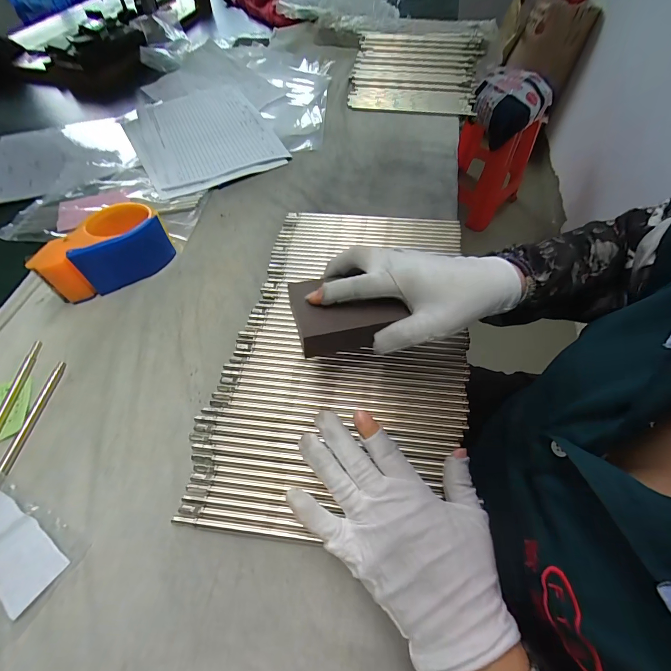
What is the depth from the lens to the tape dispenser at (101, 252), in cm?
38.3
